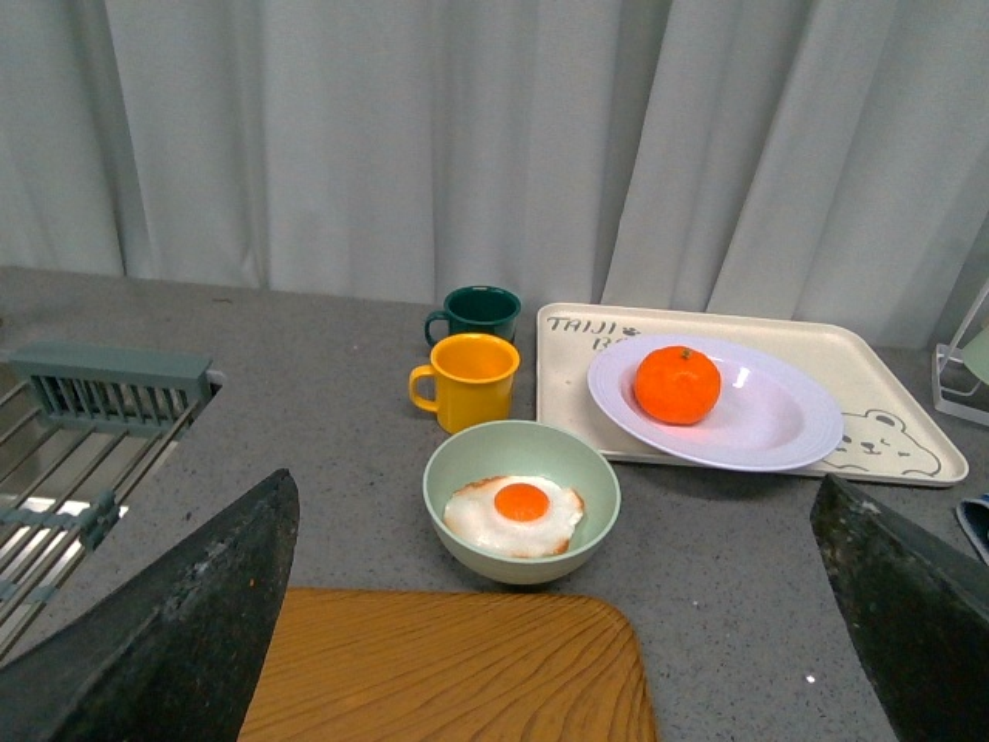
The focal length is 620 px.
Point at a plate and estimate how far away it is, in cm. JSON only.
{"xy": [774, 421], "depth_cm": 58.9}
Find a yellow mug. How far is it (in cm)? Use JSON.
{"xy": [472, 367], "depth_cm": 56.2}
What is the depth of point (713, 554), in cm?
45.3
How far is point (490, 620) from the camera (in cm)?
38.0
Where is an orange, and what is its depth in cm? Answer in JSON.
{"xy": [677, 382], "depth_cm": 53.9}
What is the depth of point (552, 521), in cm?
43.9
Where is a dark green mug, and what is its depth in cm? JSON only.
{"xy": [489, 309], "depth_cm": 64.1}
